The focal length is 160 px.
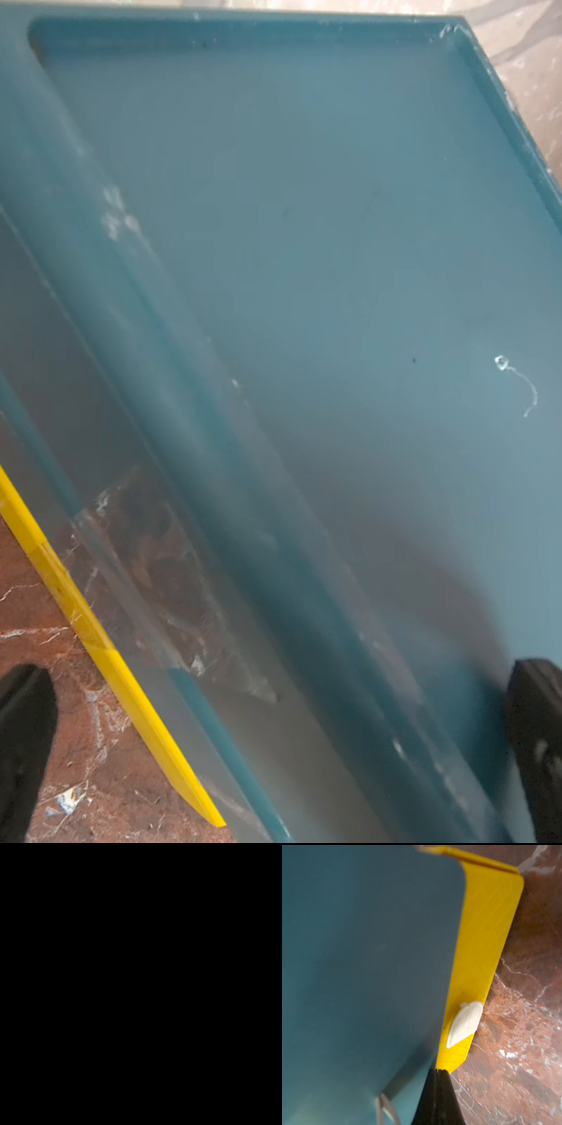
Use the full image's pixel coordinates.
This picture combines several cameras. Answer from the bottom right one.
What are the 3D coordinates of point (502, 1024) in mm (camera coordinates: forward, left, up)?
(139, -75, -35)

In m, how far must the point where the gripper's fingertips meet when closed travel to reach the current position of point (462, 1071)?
0.143

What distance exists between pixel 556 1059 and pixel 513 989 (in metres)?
0.056

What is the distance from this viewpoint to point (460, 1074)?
22.2cm

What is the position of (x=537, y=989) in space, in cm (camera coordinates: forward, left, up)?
(10.6, -8.4, -0.3)

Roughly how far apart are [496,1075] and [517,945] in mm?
130

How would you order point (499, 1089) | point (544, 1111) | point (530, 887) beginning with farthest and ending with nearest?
point (499, 1089) → point (544, 1111) → point (530, 887)

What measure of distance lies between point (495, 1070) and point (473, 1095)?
2.85 inches

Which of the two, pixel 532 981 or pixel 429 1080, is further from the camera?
pixel 532 981

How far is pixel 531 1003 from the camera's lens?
0.112 m

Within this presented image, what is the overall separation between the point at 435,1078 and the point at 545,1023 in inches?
3.53

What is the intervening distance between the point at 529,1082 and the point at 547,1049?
4.1cm

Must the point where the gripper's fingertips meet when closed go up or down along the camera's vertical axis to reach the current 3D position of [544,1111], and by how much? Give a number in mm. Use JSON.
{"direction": "down", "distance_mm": 51}

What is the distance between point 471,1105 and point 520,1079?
0.374ft

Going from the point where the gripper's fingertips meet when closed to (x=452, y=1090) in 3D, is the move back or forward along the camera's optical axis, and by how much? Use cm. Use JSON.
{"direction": "back", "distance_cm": 2.0}

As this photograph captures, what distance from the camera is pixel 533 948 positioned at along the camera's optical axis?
0.102m

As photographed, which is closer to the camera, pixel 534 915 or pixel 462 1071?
pixel 534 915

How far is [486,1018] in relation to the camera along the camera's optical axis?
0.154 meters

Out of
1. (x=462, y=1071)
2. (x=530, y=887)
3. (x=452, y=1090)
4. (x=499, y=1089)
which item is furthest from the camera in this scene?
(x=462, y=1071)

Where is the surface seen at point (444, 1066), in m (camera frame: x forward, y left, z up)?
(0.146, -0.022, -0.071)

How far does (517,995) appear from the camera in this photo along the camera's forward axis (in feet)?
0.393

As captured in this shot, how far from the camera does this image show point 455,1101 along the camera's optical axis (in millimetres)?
68

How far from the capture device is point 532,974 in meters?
0.106

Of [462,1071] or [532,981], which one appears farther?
[462,1071]

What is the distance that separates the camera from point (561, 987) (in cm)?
9.4

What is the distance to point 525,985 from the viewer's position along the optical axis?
112mm

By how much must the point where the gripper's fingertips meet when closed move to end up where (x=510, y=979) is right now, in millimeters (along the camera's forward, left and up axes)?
(27, -62, 55)
